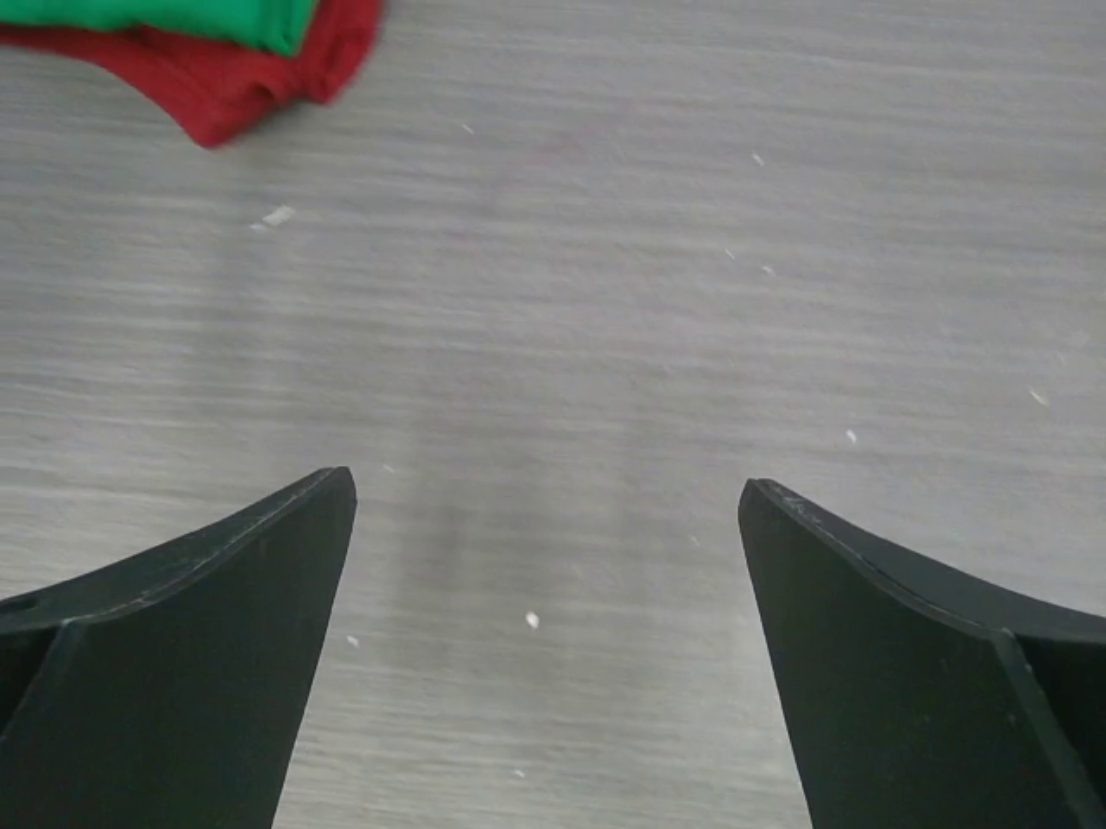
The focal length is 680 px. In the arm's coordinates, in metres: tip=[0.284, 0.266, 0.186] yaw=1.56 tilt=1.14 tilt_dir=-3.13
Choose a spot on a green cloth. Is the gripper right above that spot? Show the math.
Green cloth: at (247, 30)
Where the gripper would land: (566, 548)
Error right in the picture ~ -0.149 m
Error up in the picture ~ 0.233 m
Picture right, in the arm's axes = (cos(yaw), sin(yaw)) = (cos(1.56), sin(1.56)) = (0.011, 1.000)
Picture up, in the arm's axes = (-sin(yaw), cos(yaw)) = (-1.000, 0.011)
Move = error right * picture right + error up * picture up = -0.149 * (0.011, 1.000) + 0.233 * (-1.000, 0.011) = (-0.235, -0.146) m
Goal = tip + move = (0.284, 0.266) + (-0.235, -0.146) = (0.049, 0.120) m
Distance to move = sqrt((-0.235)**2 + (-0.146)**2) = 0.277 m
Lined up (within 0.02 m)? 0.277 >= 0.02, so no
